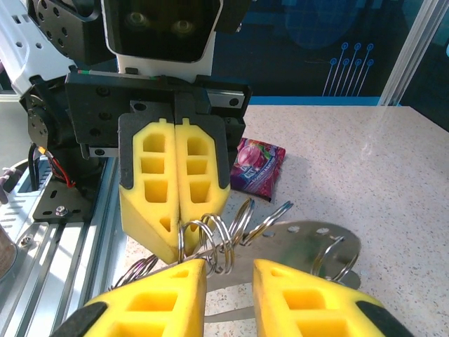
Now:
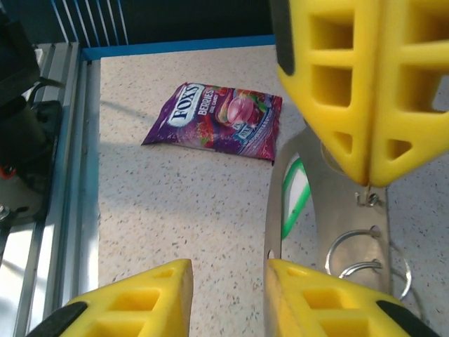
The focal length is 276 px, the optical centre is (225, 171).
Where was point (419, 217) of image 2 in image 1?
[386, 257]
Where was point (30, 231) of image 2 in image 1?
[79, 227]
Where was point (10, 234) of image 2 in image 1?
[66, 228]
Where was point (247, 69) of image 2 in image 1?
[261, 124]
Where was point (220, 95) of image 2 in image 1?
hidden
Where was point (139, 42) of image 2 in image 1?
hidden
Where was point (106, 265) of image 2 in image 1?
[131, 259]
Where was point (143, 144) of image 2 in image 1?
hidden
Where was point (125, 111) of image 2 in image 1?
hidden
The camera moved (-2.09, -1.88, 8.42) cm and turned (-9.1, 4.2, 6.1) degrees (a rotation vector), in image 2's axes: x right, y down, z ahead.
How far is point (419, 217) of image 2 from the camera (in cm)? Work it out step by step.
Same point in image 1: (386, 257)
Lens distortion: small
With the camera's turn undone = (386, 257) rotated by (9.1, -4.2, -6.1) degrees = (361, 193)
Disparity in x = 361 - 419 = -58 px
Pixels from centre = 361 - 225 = 136 px
Depth = (focal length * move right - pixels from centre * move ahead) / disparity = (276 * (-2.09) - 136 * 8.42) / (-58) = (-576.84 - 1145.12) / (-58) = -1721.96 / (-58) = 29.7 cm
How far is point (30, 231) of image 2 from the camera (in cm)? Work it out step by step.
Same point in image 1: (79, 227)
Lens distortion: small
With the camera's turn undone = (79, 227) rotated by (9.1, -4.2, -6.1) degrees = (61, 200)
Disparity in x = 61 - 30 = 31 px
Pixels from centre = 61 - 225 = -164 px
Depth = (focal length * move right - pixels from centre * move ahead) / disparity = (276 * (-2.09) - (-164) * 8.42) / 31 = (-576.84 - (-1380.88)) / 31 = 804.04 / 31 = 25.9 cm
